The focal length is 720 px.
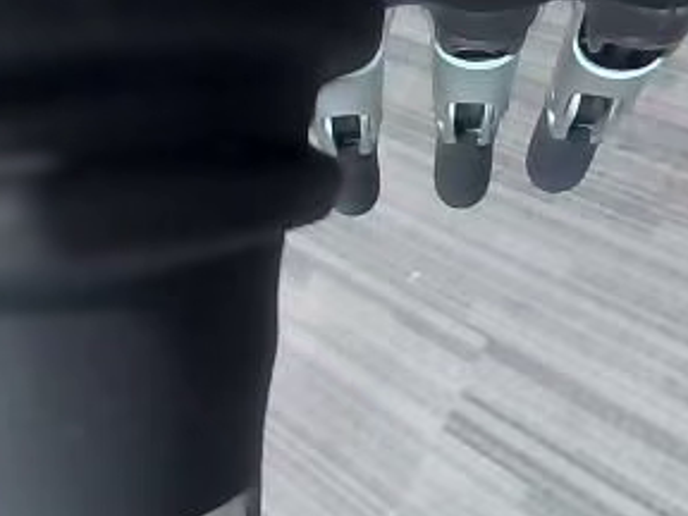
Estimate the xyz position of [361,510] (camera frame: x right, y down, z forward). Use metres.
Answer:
(0.019, 0.271, 0.752)

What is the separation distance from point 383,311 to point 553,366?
0.203 metres

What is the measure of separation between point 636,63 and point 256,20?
103 millimetres

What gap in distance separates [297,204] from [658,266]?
646 millimetres

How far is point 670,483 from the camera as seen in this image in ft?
1.935

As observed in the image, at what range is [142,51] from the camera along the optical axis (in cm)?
5.0

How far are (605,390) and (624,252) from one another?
12.8 cm

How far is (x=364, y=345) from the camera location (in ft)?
2.635

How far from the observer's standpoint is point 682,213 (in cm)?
64.3

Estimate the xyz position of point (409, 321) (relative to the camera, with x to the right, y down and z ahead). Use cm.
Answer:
(7.1, 6.9, 77.7)

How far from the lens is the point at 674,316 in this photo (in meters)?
0.625

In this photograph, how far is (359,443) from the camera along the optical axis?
2.542ft

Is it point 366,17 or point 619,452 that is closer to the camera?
point 366,17

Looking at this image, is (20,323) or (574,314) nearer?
(20,323)

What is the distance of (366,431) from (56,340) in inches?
29.52

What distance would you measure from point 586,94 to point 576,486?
1.844 feet

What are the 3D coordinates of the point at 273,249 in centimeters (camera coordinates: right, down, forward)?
(-0.6, -0.1, 6.4)

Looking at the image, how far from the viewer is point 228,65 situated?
0.054 metres

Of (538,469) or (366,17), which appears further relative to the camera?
(538,469)

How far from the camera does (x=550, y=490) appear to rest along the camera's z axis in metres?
0.645

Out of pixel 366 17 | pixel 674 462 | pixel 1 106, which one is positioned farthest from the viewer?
pixel 674 462

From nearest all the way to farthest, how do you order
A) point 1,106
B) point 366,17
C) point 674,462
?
point 1,106 → point 366,17 → point 674,462

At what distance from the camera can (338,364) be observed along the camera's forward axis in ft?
2.683
